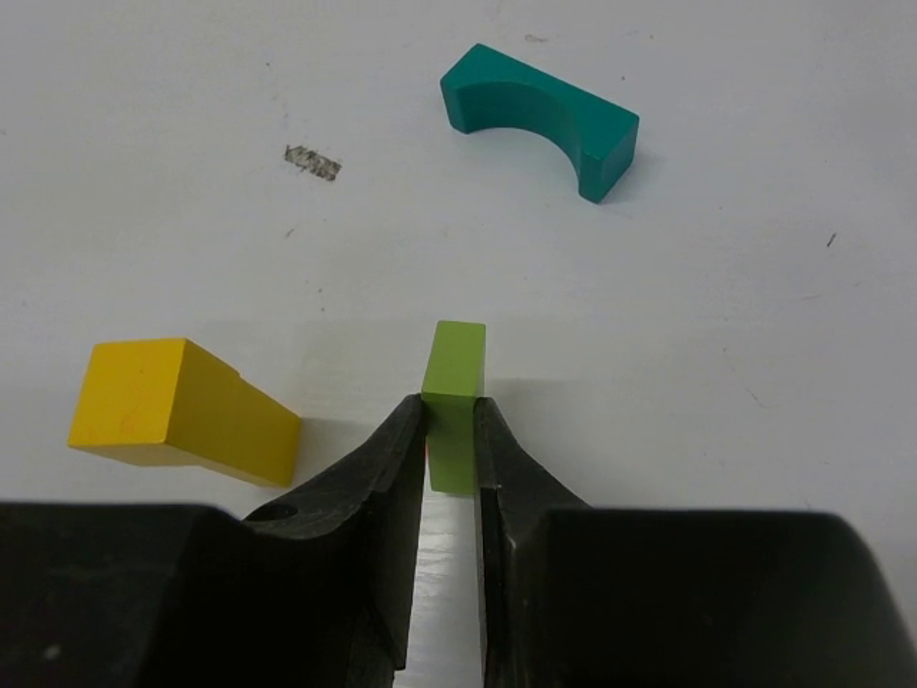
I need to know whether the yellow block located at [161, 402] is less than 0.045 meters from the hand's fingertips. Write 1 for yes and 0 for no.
0
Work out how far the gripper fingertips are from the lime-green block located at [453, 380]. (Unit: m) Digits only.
0.015
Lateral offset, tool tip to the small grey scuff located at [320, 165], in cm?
left: 6.0
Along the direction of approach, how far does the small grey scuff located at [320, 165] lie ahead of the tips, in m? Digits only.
0.131
